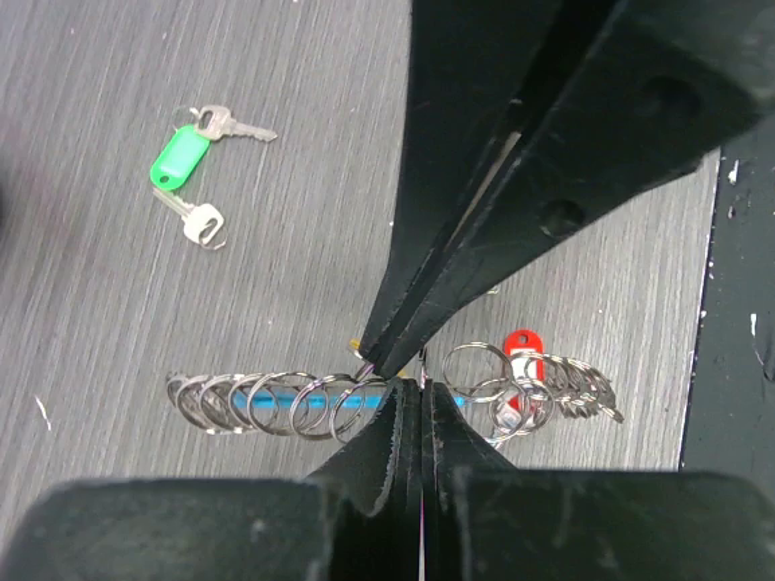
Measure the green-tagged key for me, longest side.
1.6 inches
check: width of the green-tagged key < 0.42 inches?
no
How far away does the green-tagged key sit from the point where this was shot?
13.1 inches
